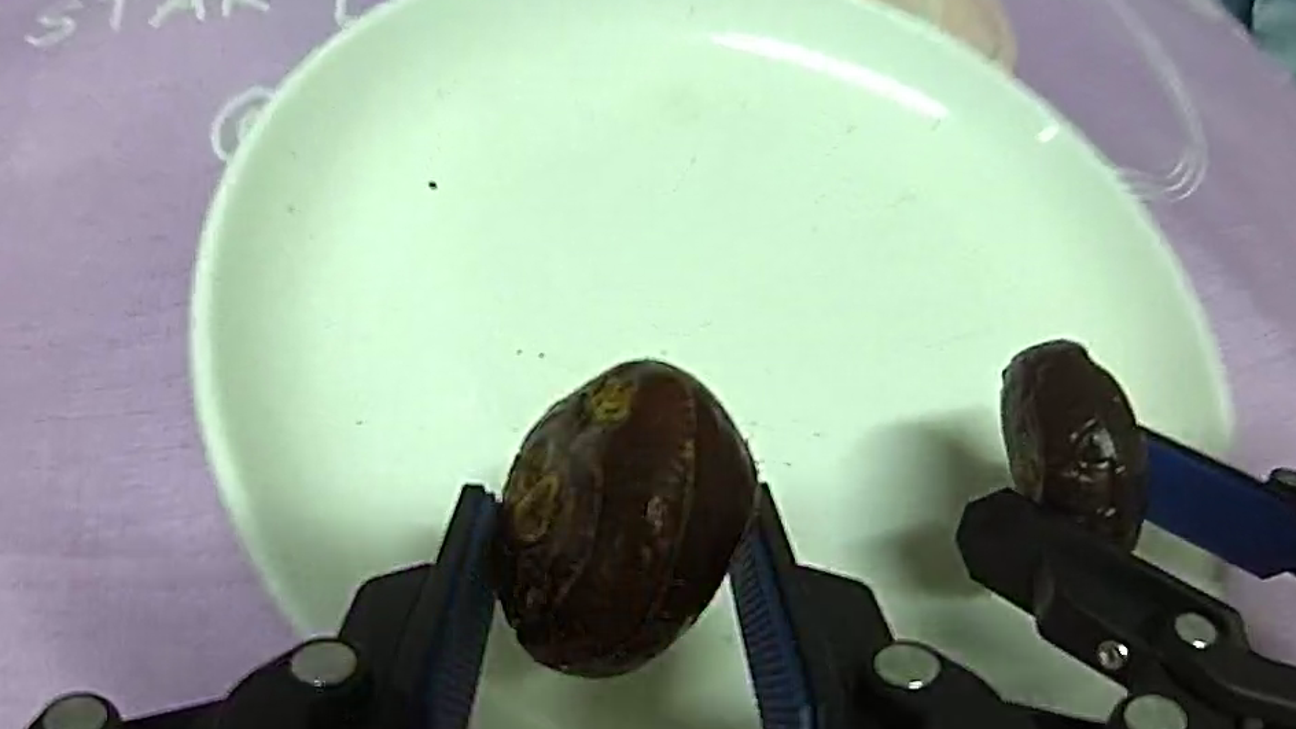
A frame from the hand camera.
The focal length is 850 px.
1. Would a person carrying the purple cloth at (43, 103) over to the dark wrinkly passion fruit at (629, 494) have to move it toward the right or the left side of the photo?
right
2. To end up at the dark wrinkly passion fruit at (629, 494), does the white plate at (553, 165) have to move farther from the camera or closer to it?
closer
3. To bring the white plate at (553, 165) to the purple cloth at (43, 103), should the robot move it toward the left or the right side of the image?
left
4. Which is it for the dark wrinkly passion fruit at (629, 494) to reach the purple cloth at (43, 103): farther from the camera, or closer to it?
farther
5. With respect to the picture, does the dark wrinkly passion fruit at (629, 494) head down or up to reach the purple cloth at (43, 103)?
up
